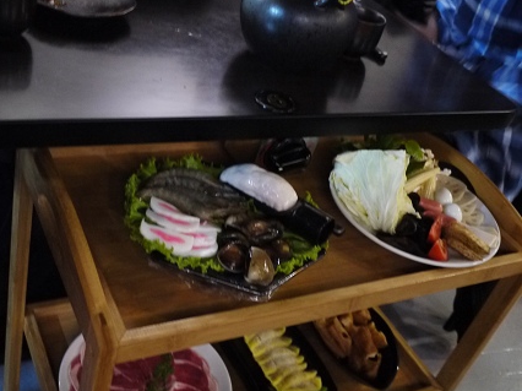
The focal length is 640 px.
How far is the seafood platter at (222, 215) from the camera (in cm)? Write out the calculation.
Endpoints: (126, 183), (316, 261)
Real size ≈ 25.2 cm
Size in the image = √((316 − 126)² + (261 − 183)²) = 205 px
Depth = focal length × real size / size in the image = 640 × 25.2 / 205 = 78.7 cm
